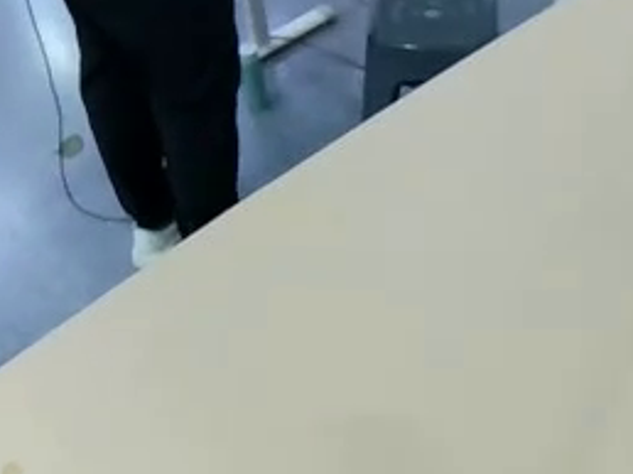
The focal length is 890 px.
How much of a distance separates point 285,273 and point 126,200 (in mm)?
1175

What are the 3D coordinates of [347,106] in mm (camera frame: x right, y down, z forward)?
(79, -344, 2341)

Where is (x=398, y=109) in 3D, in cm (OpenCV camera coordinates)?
(8.6, -13.6, 93.8)

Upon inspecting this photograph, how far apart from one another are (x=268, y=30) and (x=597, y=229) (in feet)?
6.284

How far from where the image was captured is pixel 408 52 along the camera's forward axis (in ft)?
5.877

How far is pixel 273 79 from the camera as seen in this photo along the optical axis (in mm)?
2452

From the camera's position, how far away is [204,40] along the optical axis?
4.850ft

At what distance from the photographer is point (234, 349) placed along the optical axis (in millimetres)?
750

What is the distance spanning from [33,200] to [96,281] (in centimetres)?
37.3

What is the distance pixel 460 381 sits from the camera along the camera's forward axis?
706mm

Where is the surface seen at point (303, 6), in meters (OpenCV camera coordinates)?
(-0.044, -0.710, 2.685)

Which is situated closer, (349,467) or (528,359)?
(349,467)

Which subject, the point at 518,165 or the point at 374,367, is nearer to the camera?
the point at 374,367

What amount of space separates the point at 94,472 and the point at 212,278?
0.689 feet

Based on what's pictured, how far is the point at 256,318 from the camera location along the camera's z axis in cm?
77.0

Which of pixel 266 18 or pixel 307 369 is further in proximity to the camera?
pixel 266 18

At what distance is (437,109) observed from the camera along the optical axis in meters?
0.936

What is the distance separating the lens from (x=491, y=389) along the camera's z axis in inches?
27.49

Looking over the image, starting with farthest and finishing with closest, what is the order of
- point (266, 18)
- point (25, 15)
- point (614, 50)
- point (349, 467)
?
1. point (25, 15)
2. point (266, 18)
3. point (614, 50)
4. point (349, 467)

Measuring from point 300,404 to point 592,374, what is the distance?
240 mm

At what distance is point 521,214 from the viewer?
0.823m

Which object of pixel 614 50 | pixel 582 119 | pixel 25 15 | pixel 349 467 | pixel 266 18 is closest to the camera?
pixel 349 467

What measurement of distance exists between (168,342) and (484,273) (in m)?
0.284
